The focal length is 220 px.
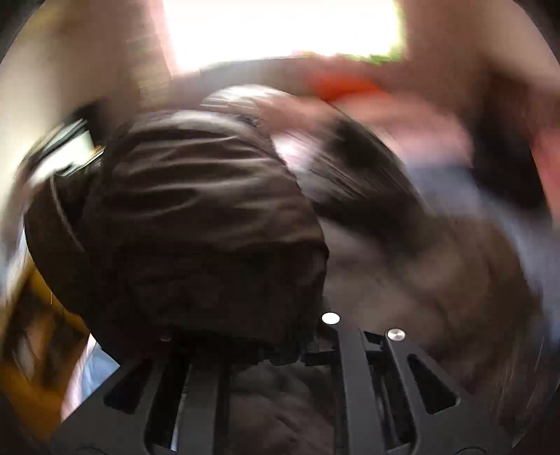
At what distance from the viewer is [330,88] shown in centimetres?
99.8

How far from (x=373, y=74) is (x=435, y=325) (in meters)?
1.373

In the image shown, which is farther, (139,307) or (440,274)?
(440,274)

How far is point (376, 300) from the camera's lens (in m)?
0.222

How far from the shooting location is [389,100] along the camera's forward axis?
785 mm

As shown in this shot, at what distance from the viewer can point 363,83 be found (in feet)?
3.131

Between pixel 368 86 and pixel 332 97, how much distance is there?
0.794ft

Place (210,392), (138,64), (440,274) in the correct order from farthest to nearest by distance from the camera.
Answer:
(138,64) > (440,274) > (210,392)

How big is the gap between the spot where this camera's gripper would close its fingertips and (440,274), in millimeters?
235

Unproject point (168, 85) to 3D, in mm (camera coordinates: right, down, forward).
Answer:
(-718, -883, 1036)

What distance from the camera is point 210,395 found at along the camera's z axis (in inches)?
1.69

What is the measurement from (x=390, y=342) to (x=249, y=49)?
142.4cm

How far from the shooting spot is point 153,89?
38.94 inches

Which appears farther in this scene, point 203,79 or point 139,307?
point 203,79

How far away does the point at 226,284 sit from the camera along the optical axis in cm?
6.3

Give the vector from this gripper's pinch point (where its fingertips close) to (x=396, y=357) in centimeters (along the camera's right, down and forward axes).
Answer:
(3.9, 1.0, -7.7)

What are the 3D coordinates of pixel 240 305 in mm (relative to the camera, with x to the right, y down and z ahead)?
(-12, 25, 63)

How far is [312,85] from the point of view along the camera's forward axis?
102.4 centimetres

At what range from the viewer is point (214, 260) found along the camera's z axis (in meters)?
0.061

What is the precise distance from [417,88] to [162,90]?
1608 millimetres

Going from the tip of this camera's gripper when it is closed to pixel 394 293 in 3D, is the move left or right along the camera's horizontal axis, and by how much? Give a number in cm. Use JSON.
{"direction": "right", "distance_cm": 13.7}

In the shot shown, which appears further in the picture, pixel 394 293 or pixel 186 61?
pixel 186 61

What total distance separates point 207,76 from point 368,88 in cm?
97.2

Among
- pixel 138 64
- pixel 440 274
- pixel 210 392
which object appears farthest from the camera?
pixel 138 64

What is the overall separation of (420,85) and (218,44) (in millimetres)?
1312

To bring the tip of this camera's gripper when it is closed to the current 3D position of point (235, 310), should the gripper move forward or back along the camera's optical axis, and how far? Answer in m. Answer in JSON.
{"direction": "back", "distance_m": 0.068}

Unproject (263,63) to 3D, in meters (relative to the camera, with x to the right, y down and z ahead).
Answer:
(-0.101, -0.930, 1.001)
